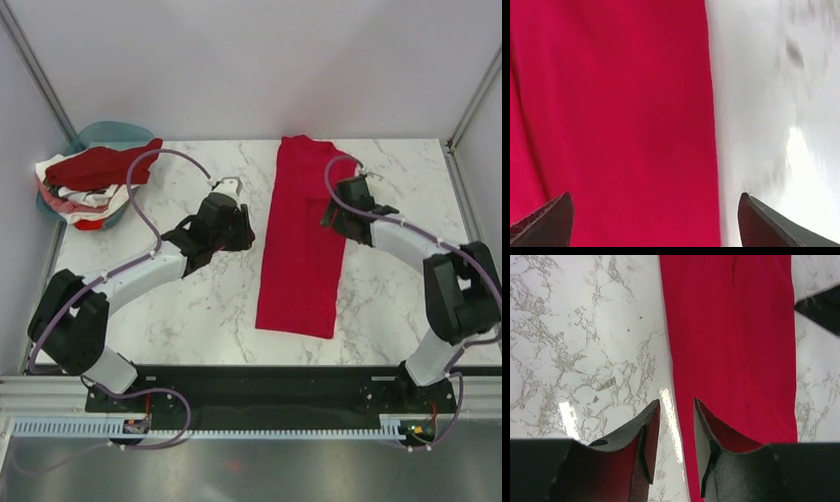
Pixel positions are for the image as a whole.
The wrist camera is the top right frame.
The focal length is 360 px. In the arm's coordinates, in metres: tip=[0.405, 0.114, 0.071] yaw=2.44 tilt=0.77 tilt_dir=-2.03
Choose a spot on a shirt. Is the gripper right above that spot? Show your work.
Shirt: at (566, 71)
Where the gripper would land: (677, 180)
Offset right in the picture ≈ -0.061 m
Offset up in the picture ≈ 0.061 m
Picture right, in the arm's axes = (cos(yaw), sin(yaw)) = (cos(2.44), sin(2.44)) = (-0.764, 0.645)
Picture up, in the arm's axes = (-sin(yaw), cos(yaw)) = (-0.645, -0.764)
Move = offset right × picture right + offset up × picture up = -0.061 × (-0.764, 0.645) + 0.061 × (-0.645, -0.764) = (0.007, -0.086) m
Target = tip + move = (0.405, 0.114) + (0.007, -0.086) = (0.412, 0.028) m
Length of the move = √(0.007² + (-0.086)²) = 0.086 m
Lined up (within 0.02 m)? 0.086 ≥ 0.02, so no
